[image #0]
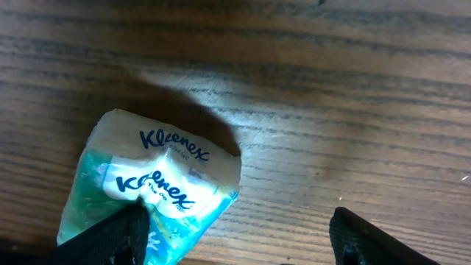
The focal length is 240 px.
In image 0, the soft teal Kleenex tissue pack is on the left.
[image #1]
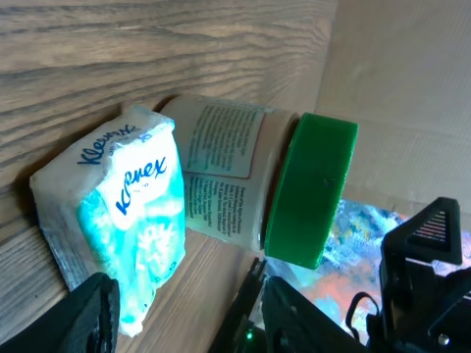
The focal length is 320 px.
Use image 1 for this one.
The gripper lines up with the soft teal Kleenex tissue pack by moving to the left.
